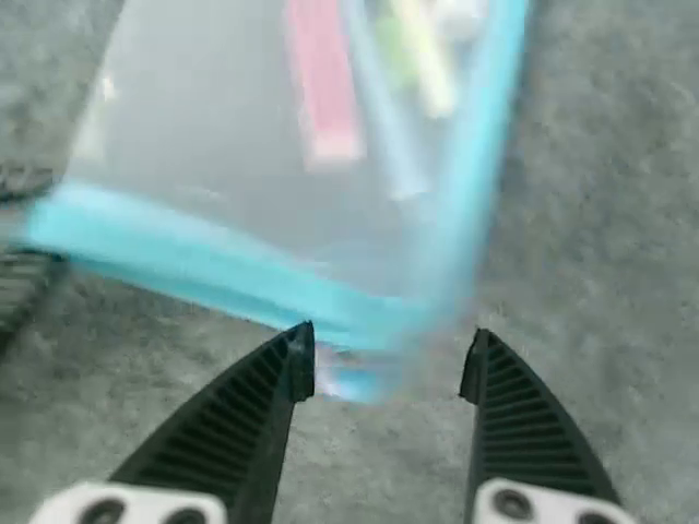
Of the spot at (285,337) and the spot at (156,190), the one with the larger depth is the spot at (156,190).
The spot at (104,192) and the spot at (370,71) are 12.8 centimetres apart.
Measured from the camera, the spot at (24,449) is 23.7 centimetres away.
Measured from the camera, the spot at (267,152) is 21.8 centimetres away.
From where the picture was taken, the spot at (370,71) is about 21.5 centimetres away.
The spot at (104,192) sits 21.7 centimetres from the camera.
By my estimate, the spot at (303,156) is 22.0 centimetres from the camera.
